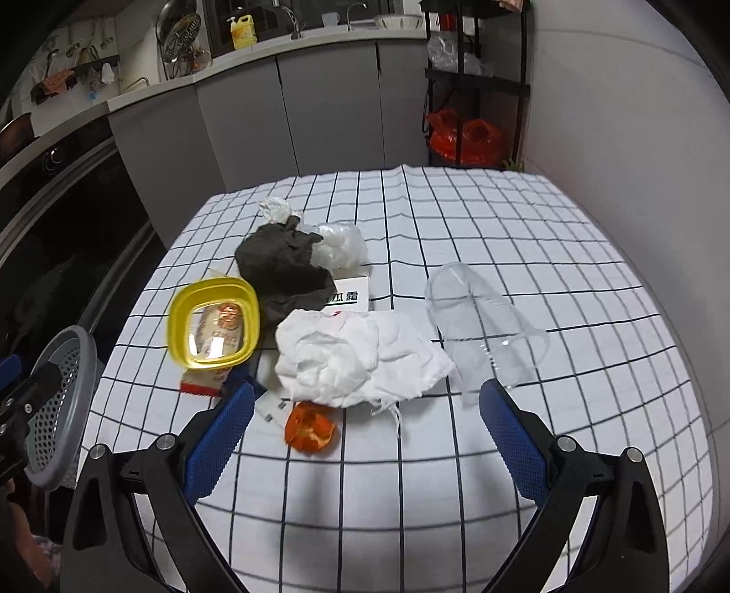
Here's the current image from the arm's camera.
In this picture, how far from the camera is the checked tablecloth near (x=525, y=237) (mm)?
306

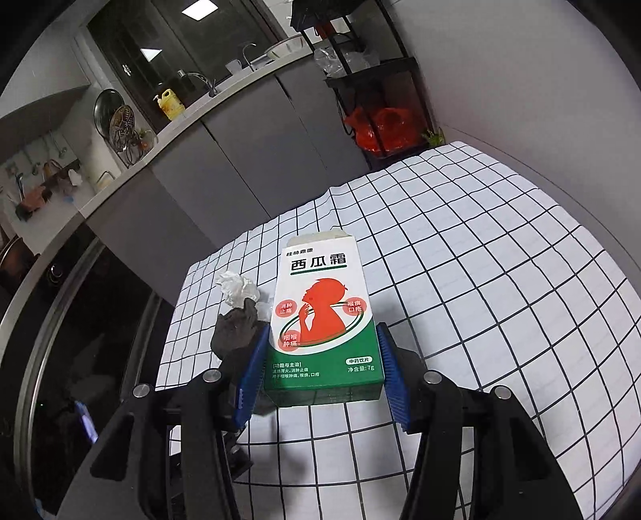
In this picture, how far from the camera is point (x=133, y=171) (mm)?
752

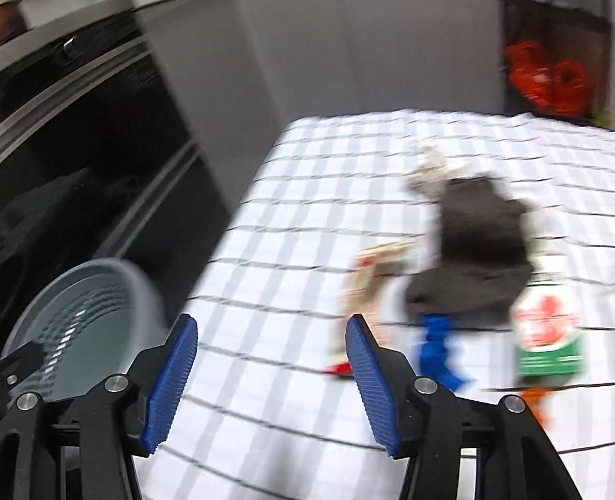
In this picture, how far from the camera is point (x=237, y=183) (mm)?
952

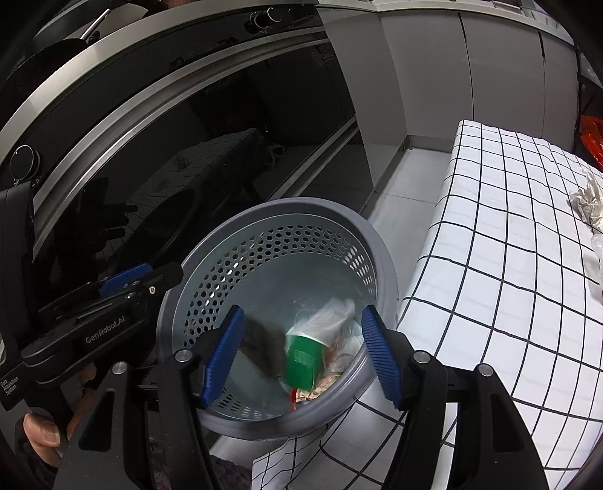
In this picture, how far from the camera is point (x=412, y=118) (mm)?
877

